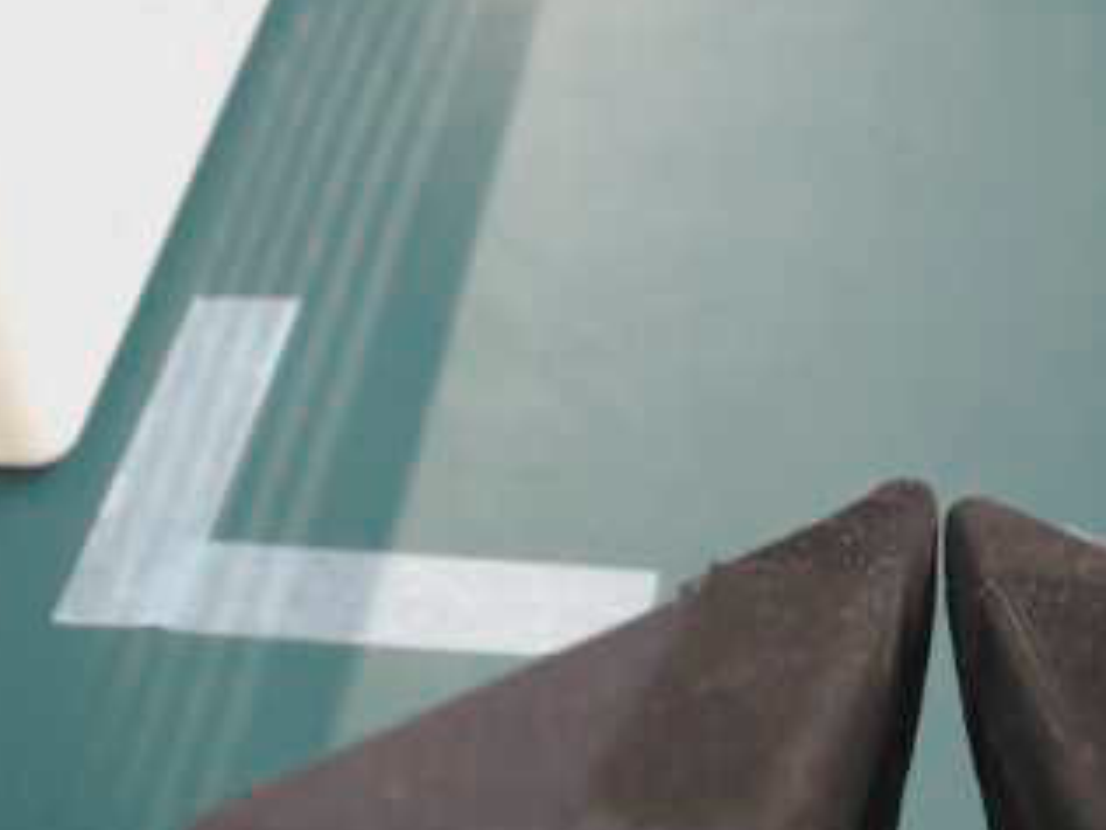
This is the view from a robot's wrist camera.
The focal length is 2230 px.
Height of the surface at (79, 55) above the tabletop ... 53 mm.
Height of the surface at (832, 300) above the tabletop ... 0 mm.
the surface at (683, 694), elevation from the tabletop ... 187 mm.
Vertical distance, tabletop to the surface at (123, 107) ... 34 mm.
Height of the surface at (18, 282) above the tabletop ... 39 mm.
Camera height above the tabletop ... 257 mm.
